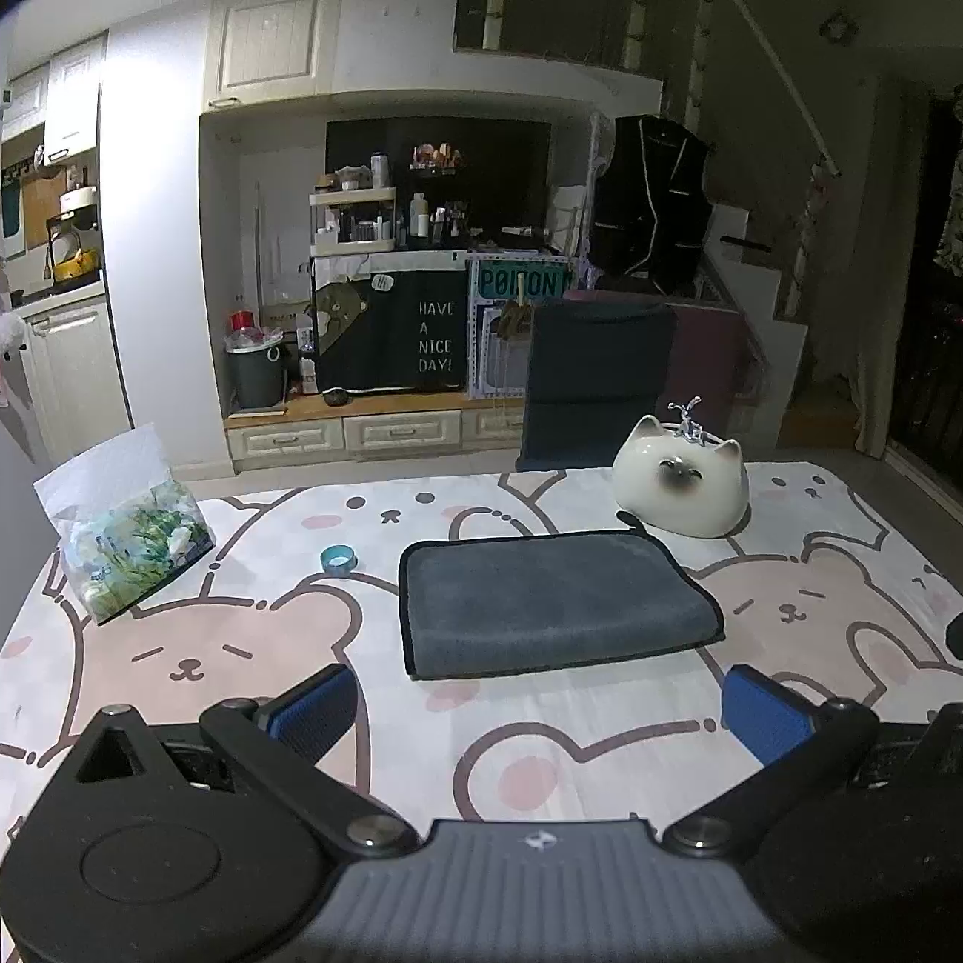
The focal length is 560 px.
(1) Compared to the dark chair at (x=597, y=386), is the small teal tape roll at (x=339, y=558) more to the left or to the right in this photo?
Solution: left
(2) In the wrist camera image, does the dark chair at (x=597, y=386) need to be moved right or left to be at the plastic bag at (x=127, y=534)?
Solution: left
(3) Suppose the small teal tape roll at (x=339, y=558) doesn't move. Would the dark chair at (x=597, y=386) have to travel farther from the camera or closer to the camera to reach it?
Solution: closer
(4) is the grey towel at (x=552, y=601) left or right of the small teal tape roll at (x=339, y=558) in this picture?
Solution: right
(5) Moving the plastic bag at (x=127, y=534) toward the dark chair at (x=597, y=386): up or down, as seen in the picture?
Solution: up
(6) For the dark chair at (x=597, y=386) to reach the small teal tape roll at (x=339, y=558), which vertical direction in the image does it need to move?
Solution: down
(7) In camera depth, does carrying the plastic bag at (x=127, y=534) to the dark chair at (x=597, y=386) take it farther from the lens or closer to the lens?
Solution: farther
(8) Would you say the dark chair at (x=597, y=386) is closer to the viewer than the grey towel at (x=552, y=601), or farther from the viewer?
Solution: farther
